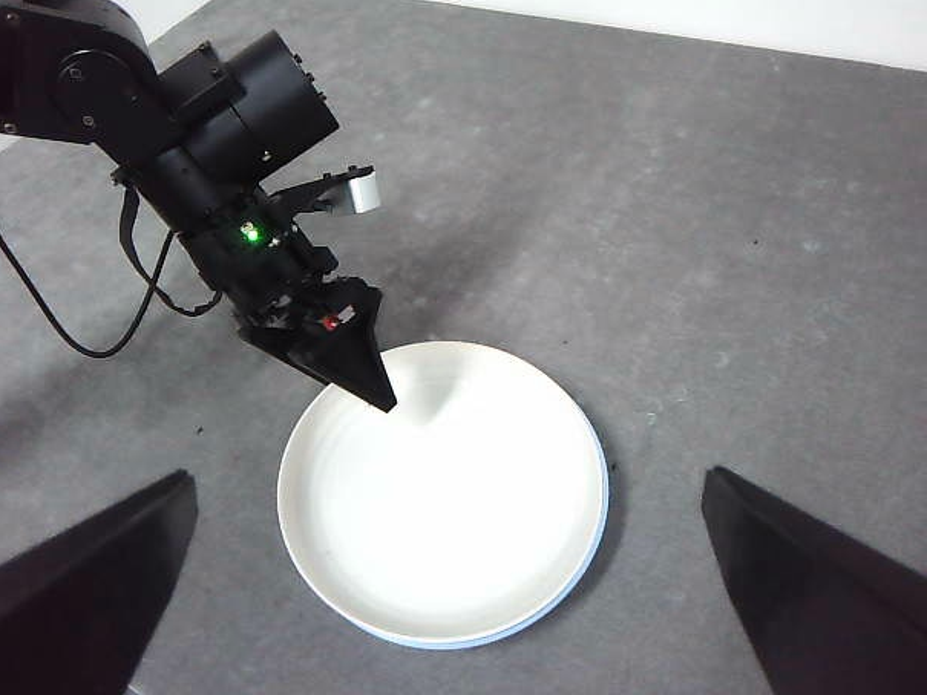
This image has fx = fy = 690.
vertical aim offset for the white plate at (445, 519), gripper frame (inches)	8.0 down
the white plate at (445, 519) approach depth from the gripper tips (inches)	10.3
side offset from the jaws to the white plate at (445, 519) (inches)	0.1 left
